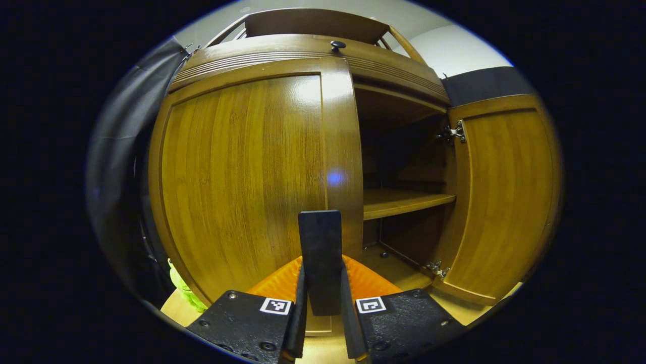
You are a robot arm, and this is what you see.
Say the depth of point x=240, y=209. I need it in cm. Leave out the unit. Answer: 14.0
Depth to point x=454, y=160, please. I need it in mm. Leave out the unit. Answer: 251
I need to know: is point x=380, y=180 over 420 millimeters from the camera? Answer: yes
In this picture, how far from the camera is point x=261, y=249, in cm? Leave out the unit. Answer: 14.4
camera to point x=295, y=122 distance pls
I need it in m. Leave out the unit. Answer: 0.142
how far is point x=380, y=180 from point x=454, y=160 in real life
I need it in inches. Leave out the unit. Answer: 12.4
